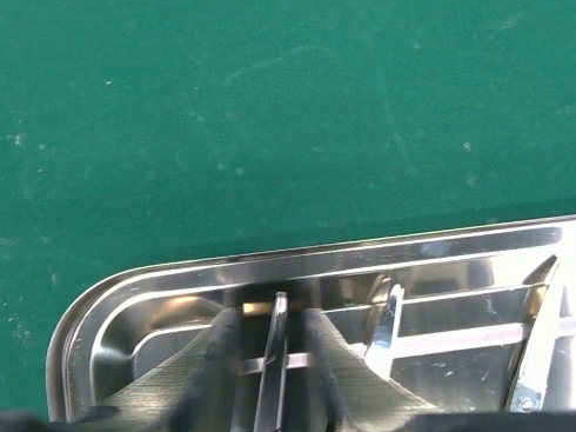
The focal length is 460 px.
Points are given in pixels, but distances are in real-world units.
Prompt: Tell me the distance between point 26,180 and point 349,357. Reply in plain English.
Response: Point 26,180 and point 349,357 are 4.8 inches apart.

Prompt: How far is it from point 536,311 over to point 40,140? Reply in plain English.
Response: A straight line from point 536,311 to point 40,140 would be 6.9 inches long.

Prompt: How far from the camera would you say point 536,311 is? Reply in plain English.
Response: The distance from the camera to point 536,311 is 5.8 inches.

